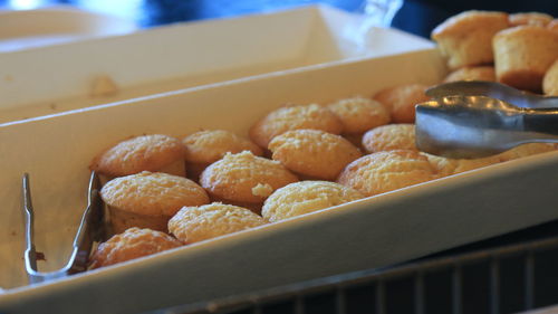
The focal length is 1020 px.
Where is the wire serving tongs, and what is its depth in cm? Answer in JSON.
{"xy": [80, 239], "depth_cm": 63.5}
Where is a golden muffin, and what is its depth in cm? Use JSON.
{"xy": [148, 199], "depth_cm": 66.5}
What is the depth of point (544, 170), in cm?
65.7
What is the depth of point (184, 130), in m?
0.786
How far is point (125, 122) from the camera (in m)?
0.760
